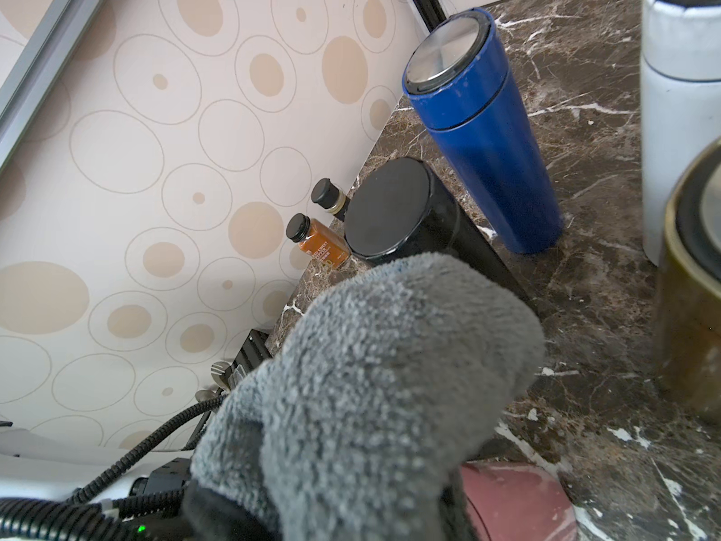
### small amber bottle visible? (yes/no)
yes

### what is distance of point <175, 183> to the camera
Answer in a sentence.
It's about 48.5 centimeters away.

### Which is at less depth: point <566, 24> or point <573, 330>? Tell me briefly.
Point <573, 330>, by the look of it.

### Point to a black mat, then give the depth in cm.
I can't spot any black mat.

